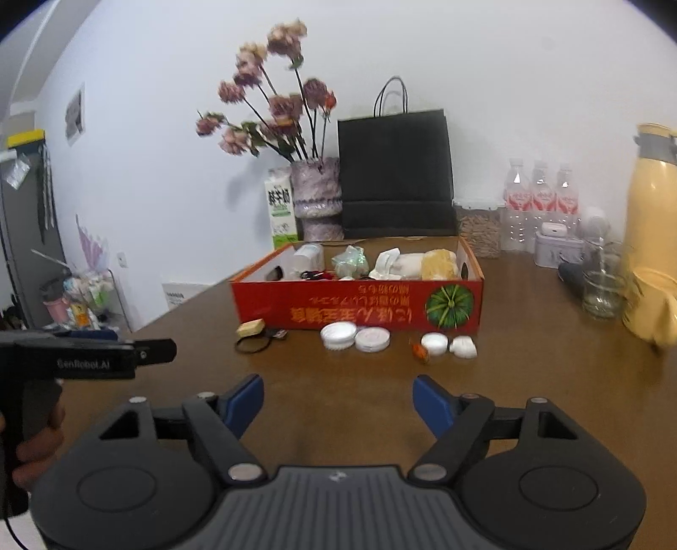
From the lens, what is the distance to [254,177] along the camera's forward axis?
91.0 centimetres

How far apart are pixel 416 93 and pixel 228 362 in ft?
2.34

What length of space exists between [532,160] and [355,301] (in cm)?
57.6

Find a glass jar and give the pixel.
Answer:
[603, 292]

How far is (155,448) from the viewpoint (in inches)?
2.26

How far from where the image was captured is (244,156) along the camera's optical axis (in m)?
0.89

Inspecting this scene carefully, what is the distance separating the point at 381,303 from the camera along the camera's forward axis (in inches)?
14.67

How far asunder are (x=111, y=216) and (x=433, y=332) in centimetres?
172.9

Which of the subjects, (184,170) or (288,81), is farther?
(184,170)

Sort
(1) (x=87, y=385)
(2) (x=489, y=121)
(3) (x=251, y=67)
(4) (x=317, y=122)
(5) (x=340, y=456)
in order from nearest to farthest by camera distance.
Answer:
(5) (x=340, y=456)
(1) (x=87, y=385)
(3) (x=251, y=67)
(2) (x=489, y=121)
(4) (x=317, y=122)

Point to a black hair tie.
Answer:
[253, 345]

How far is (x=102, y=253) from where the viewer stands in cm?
151.3

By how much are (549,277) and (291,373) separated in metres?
0.49

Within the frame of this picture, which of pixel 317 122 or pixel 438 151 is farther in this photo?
pixel 317 122

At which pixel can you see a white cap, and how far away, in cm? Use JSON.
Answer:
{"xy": [463, 347], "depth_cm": 32.3}

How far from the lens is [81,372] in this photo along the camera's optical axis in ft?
0.48

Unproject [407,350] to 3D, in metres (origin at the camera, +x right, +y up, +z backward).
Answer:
(0.077, -0.051, -0.349)

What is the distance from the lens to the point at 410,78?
0.61 meters

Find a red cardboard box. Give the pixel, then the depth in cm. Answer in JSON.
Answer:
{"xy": [356, 303], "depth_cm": 38.1}

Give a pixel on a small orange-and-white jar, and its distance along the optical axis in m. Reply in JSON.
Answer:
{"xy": [427, 345], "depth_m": 0.335}

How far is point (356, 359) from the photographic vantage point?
0.35 m

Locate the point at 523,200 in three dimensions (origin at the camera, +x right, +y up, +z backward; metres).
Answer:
(0.408, 0.233, -0.588)
